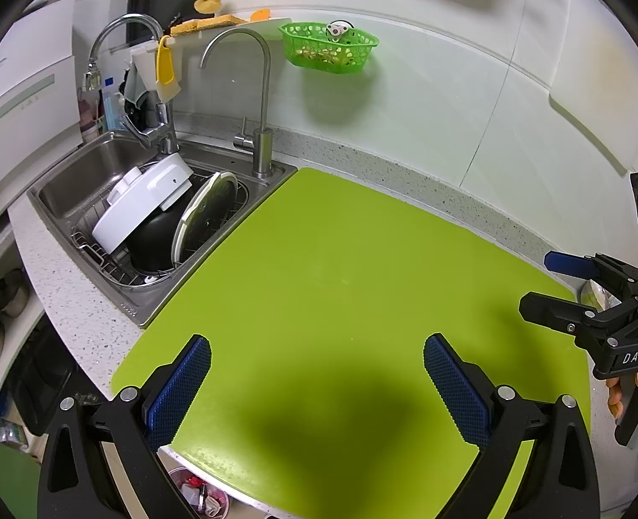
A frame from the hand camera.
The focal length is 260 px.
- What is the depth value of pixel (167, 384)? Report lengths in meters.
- 0.070 m
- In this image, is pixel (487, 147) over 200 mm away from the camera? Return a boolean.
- true
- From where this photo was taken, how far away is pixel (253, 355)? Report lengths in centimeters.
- 24.3 cm
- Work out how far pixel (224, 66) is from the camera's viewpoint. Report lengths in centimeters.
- 43.8 cm
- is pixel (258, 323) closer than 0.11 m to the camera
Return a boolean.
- false
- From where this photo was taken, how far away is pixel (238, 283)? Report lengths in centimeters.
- 29.8 cm
